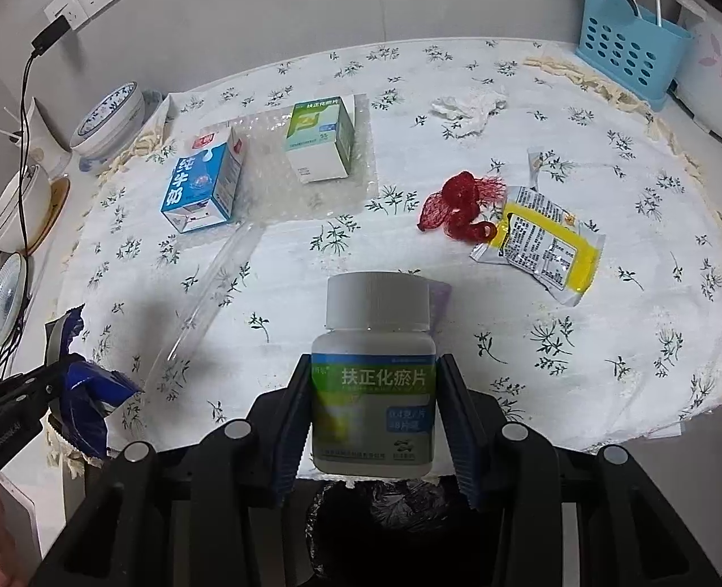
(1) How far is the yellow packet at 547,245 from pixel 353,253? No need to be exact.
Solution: 16 cm.
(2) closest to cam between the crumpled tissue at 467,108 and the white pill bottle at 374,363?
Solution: The white pill bottle.
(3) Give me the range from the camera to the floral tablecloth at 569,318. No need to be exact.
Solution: 23 cm.
